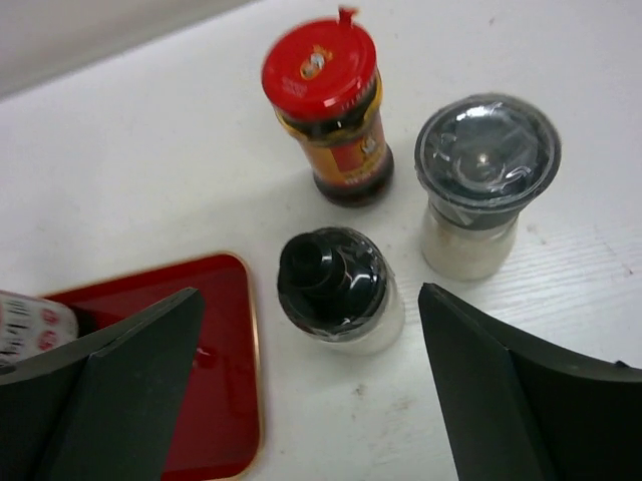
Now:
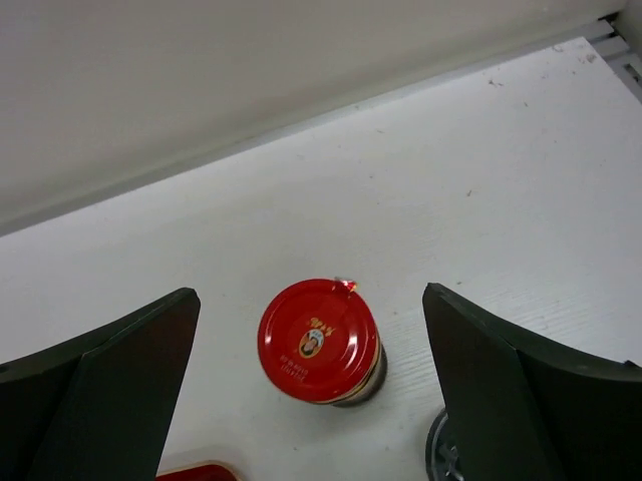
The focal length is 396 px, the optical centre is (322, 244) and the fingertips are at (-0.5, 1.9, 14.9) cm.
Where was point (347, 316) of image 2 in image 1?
[349, 41]
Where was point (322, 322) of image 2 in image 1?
[323, 48]
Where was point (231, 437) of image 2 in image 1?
[242, 240]
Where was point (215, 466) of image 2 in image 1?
[227, 258]
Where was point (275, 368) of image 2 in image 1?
[276, 89]
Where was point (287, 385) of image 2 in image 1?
[286, 101]
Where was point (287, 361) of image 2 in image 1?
[288, 81]
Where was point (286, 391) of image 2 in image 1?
[285, 107]
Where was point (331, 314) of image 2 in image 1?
[333, 41]
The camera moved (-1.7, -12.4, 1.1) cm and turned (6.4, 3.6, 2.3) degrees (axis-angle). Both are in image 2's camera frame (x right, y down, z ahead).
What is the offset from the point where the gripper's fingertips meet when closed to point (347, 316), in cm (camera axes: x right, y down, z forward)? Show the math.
In image 1: (349, 41)
Lens distortion: small
Corrected for the turn = (349, 41) rotated by (-6.4, -3.6, -2.3) degrees = (316, 94)
Parallax in y = 94 − 316 = -222 px
Pixels from centre = 94 − 244 = -150 px
Depth = (focal length × move down − pixels from centre × move ahead) / parallax = (396 × (-12.4) − (-150) × 1.1) / (-222) = (-4910.4 − (-165)) / (-222) = -4745.4 / (-222) = 21.4 cm
Right of the camera = (x − centre x) × depth / focal length = (347 − 322) × 21.4 / 396 = 1.4 cm
Down from the camera = (y − centre y) × depth / focal length = (316 − 244) × 21.4 / 396 = 3.9 cm
From the fingertips = (right, down, depth) − fingertips = (1.4, 3.9, 21.4) − (-0.5, 1.9, 14.9) = (1.9, 2.0, 6.5) cm
Between the fingers? no
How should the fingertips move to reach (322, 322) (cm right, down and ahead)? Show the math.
In image 1: (323, 48)
Lens distortion: small
Corrected for the turn = (323, 48) rotated by (-6.4, -3.6, -2.3) degrees = (292, 101)
Parallax in y = 101 − 322 = -221 px
Pixels from centre = 101 − 244 = -143 px
Depth = (focal length × move down − pixels from centre × move ahead) / parallax = (396 × (-12.4) − (-143) × 1.1) / (-221) = (-4910.4 − (-157.3)) / (-221) = -4753.1 / (-221) = 21.5 cm
Right of the camera = (x − centre x) × depth / focal length = (322 − 322) × 21.5 / 396 = 0.0 cm
Down from the camera = (y − centre y) × depth / focal length = (322 − 244) × 21.5 / 396 = 4.2 cm
From the fingertips = (right, down, depth) − fingertips = (0.0, 4.2, 21.5) − (-0.5, 1.9, 14.9) = (0.5, 2.3, 6.6) cm
Between the fingers? no
